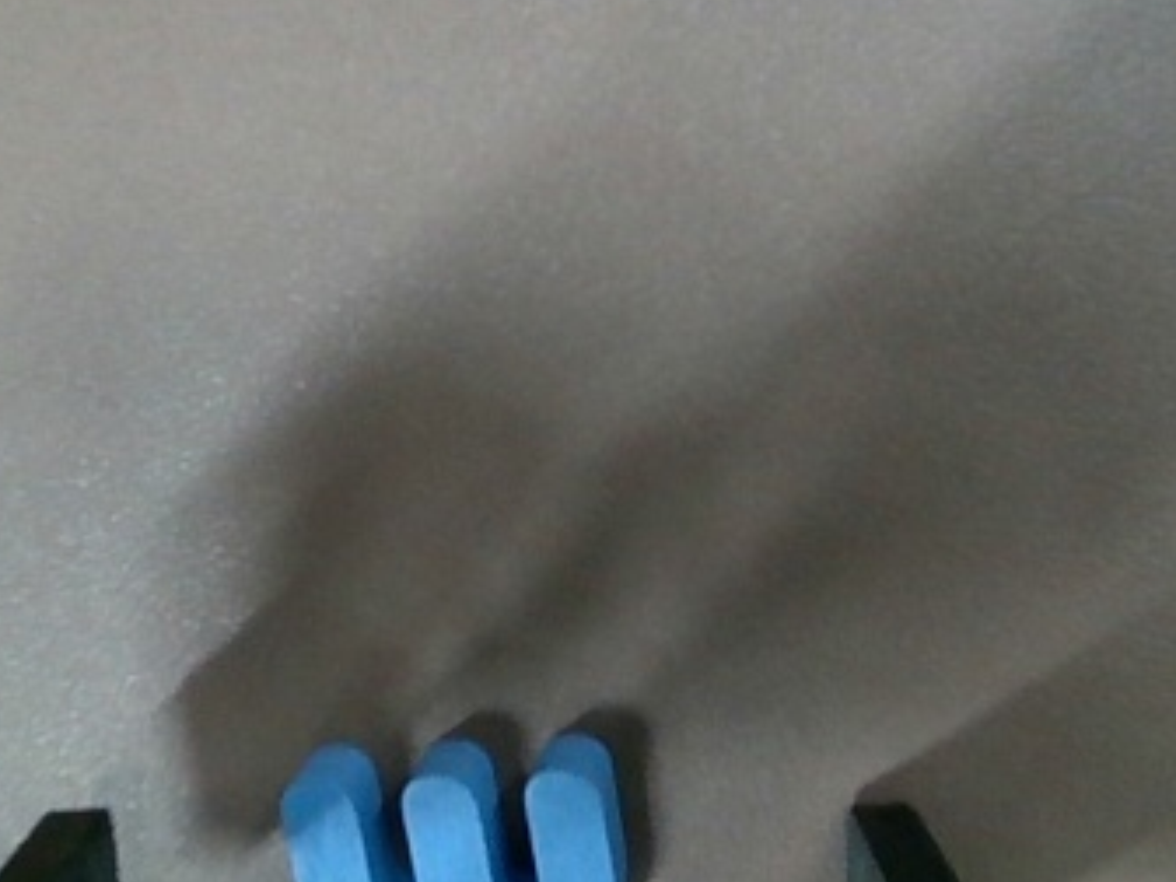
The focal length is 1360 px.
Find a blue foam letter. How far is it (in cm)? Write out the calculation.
Pixel: (460, 859)
Edges: (293, 860), (629, 850)
Apparent size = √((629 - 293)² + (860 - 850)²) = 336 px
Real size ≈ 3.7 cm
Distance from the camera = focal length × real size / apparent size = 1360 × 3.7 / 336 = 15.0 cm
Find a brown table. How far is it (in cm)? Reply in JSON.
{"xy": [495, 26], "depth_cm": 13.3}
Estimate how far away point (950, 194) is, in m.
0.13
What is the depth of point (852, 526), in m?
0.14
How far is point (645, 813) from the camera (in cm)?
14.9
